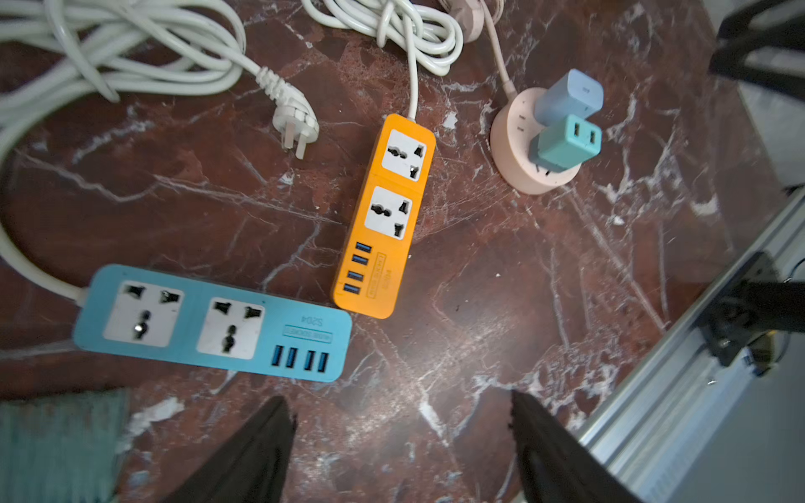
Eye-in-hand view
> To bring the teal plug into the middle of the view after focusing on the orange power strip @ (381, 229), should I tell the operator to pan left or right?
Right.
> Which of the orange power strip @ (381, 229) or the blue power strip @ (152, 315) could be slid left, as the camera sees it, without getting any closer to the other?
The blue power strip.
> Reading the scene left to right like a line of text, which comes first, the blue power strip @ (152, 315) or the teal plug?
The blue power strip.
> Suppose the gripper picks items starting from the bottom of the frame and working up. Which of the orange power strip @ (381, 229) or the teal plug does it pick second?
The teal plug.
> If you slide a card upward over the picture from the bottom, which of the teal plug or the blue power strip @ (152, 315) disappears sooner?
The blue power strip.
